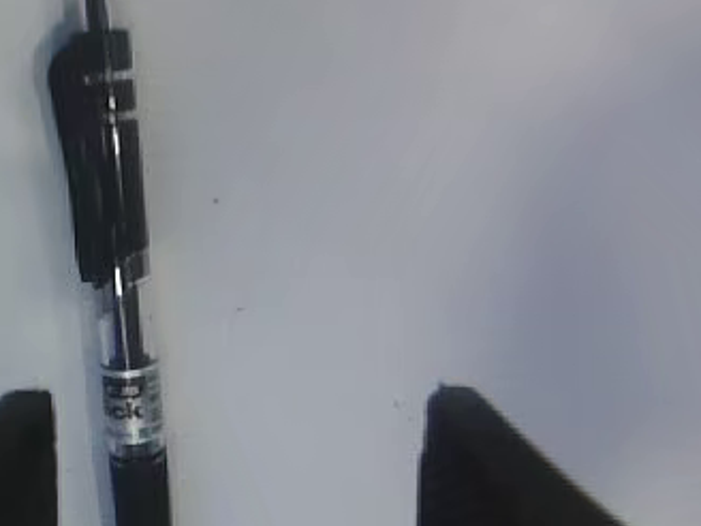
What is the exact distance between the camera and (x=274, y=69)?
0.676 ft

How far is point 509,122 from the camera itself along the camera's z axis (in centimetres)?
22.0

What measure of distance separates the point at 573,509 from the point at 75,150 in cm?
12.8

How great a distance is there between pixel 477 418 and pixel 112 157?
105 millimetres

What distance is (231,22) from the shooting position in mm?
202

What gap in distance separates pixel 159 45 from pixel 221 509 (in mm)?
98

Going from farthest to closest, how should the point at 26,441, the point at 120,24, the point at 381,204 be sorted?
the point at 381,204, the point at 120,24, the point at 26,441

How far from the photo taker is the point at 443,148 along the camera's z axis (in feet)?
0.715

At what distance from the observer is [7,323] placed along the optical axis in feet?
0.675

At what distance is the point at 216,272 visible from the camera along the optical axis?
214 millimetres

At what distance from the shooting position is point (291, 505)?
0.229 m

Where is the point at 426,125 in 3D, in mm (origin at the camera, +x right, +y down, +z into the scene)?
(15, -28, 216)

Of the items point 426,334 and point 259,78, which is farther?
point 426,334

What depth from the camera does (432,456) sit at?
11.6 cm

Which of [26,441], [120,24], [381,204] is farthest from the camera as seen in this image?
[381,204]

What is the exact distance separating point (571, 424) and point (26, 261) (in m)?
0.122

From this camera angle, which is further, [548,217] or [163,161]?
[548,217]

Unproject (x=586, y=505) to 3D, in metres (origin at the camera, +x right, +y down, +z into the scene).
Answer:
(0.020, 0.021, 0.097)

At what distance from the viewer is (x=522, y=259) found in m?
0.228

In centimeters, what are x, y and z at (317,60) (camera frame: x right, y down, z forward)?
(-0.6, -4.0, 20.8)

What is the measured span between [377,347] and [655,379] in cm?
6.2

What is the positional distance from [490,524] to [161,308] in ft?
0.411

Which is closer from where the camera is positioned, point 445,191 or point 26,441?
point 26,441
